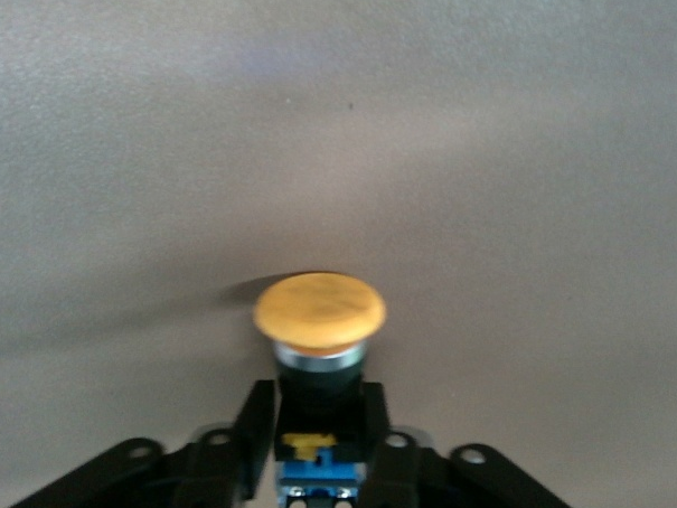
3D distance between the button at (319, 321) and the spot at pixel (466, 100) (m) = 0.078
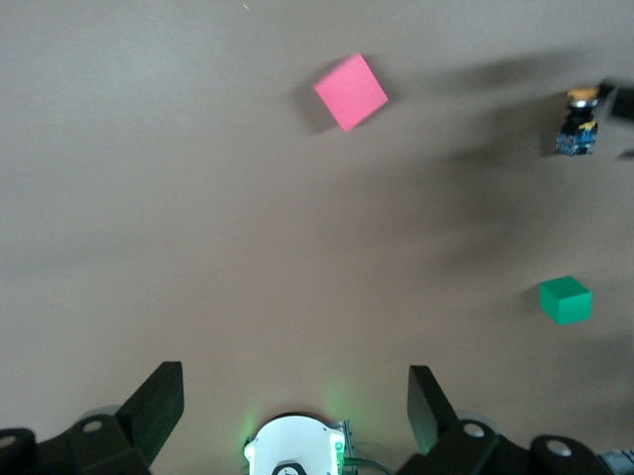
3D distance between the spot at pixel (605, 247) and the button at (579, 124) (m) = 0.228
